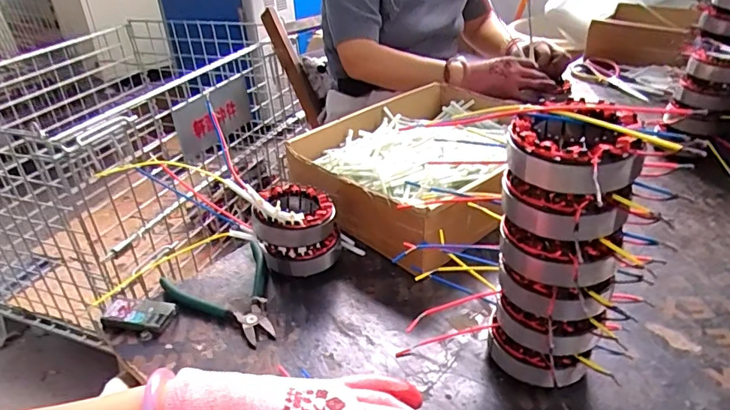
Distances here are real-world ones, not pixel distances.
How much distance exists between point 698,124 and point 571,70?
36.3 centimetres

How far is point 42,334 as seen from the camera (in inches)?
52.32

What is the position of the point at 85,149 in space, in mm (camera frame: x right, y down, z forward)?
(-489, -98, 891)

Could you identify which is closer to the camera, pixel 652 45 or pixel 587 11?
pixel 652 45

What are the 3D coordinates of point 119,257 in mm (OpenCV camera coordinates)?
(-476, 102, 983)

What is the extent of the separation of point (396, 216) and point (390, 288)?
8.0cm

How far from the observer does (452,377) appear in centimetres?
44.9

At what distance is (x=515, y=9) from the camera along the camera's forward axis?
178.8 cm

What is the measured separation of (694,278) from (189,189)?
37.56 inches

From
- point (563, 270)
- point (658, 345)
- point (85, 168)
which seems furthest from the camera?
point (85, 168)

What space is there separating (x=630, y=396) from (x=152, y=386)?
375 millimetres

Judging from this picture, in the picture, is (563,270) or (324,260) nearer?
(563,270)

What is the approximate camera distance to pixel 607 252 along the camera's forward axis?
35.3 centimetres

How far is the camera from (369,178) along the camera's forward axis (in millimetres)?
589

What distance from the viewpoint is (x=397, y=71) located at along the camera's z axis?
100.4cm

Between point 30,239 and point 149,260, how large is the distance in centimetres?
29.9

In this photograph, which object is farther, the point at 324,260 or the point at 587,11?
the point at 587,11

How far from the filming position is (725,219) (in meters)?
0.639

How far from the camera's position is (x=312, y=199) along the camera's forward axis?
1.876 ft

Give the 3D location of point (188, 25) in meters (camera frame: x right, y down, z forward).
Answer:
(-0.548, -0.558, 1.576)

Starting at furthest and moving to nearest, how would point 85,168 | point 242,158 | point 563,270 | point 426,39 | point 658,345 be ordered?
point 242,158, point 426,39, point 85,168, point 658,345, point 563,270

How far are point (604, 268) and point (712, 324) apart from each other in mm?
230

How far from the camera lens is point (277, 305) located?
53.2 centimetres
